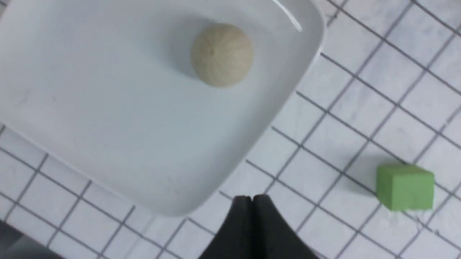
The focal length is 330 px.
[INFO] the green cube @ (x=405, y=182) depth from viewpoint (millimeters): 272
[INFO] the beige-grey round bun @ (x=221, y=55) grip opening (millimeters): 50
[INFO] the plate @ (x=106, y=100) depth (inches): 11.9
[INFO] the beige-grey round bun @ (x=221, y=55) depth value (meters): 0.251
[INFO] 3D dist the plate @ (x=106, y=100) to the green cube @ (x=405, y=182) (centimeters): 27.1
